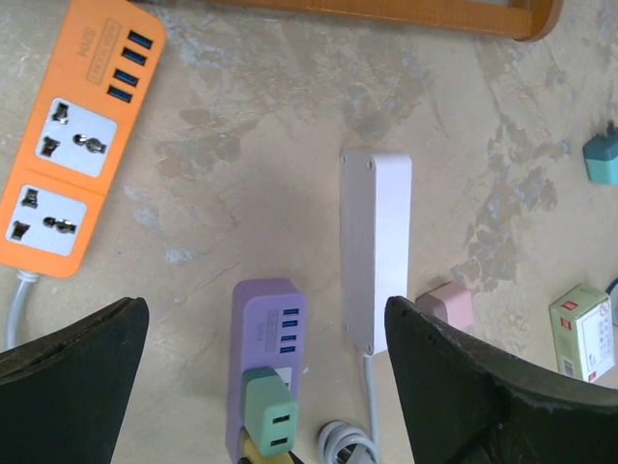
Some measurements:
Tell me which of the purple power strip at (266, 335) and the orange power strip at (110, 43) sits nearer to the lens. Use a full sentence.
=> Of the purple power strip at (266, 335) and the orange power strip at (110, 43), the one in front from the camera's view is the orange power strip.
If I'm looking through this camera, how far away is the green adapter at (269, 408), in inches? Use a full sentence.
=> The z-distance from the camera to the green adapter at (269, 408) is 10.5 inches.
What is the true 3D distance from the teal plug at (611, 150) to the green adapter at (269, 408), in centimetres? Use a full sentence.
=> From the teal plug at (611, 150) to the green adapter at (269, 408) it is 40.9 centimetres.
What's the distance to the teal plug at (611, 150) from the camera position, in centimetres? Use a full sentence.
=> Relative to the camera, the teal plug at (611, 150) sits at a depth of 40.5 centimetres.
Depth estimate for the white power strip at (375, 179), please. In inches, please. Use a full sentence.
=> The white power strip at (375, 179) sits 11.1 inches from the camera.
